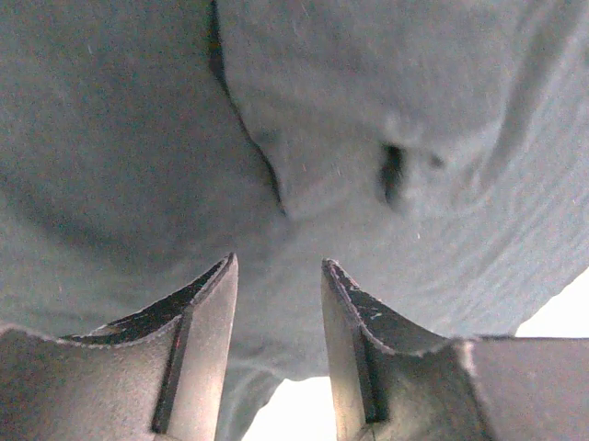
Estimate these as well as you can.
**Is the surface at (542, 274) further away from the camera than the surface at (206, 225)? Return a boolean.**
True

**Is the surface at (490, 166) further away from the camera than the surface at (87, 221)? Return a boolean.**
True

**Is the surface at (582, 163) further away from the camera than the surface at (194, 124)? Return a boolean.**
True

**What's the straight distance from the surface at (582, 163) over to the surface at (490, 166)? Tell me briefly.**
12.8 cm or so.

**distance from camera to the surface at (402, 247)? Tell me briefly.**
23.2 cm or so.

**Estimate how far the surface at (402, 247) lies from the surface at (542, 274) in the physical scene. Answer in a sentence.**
It's about 28.4 cm.

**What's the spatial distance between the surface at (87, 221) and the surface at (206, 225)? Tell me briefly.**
roughly 4.4 cm

